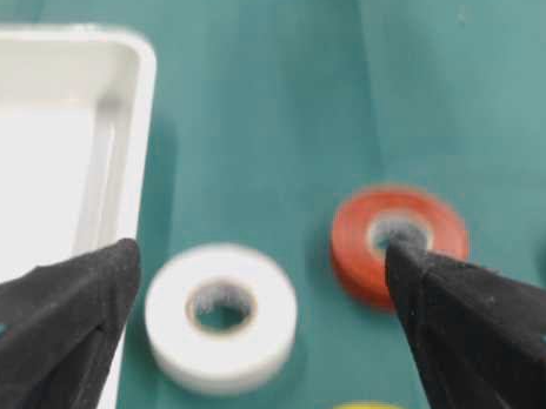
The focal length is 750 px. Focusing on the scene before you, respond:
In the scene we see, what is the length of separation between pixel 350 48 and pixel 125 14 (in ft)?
0.558

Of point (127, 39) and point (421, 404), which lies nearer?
point (421, 404)

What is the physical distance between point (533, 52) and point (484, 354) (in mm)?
495

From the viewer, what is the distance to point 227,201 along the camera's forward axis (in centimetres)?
44.6

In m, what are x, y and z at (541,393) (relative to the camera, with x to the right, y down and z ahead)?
(0.033, 0.023, 0.093)

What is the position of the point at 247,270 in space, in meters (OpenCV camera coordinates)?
(-0.013, 0.034, 0.385)

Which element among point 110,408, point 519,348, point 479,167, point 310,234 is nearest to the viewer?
point 519,348

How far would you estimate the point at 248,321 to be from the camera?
0.368 meters

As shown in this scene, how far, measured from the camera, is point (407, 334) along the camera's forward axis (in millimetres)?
159

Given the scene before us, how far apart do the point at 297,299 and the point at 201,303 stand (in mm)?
52

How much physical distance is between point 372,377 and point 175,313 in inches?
4.06

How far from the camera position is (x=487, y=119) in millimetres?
509

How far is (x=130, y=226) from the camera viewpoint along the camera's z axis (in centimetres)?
37.6

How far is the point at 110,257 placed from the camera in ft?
0.468

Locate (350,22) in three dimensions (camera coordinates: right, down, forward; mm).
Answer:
(58, -137, 573)

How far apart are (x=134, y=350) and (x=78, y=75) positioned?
0.655 feet

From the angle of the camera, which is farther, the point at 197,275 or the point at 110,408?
the point at 197,275

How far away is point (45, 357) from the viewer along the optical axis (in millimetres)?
110

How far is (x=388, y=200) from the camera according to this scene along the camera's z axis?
1.409 feet

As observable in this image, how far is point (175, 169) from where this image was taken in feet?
1.512

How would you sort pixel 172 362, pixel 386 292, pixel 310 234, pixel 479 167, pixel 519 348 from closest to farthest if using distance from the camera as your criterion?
pixel 519 348
pixel 172 362
pixel 386 292
pixel 310 234
pixel 479 167

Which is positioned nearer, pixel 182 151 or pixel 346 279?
pixel 346 279

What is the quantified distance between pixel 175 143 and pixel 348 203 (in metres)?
0.121
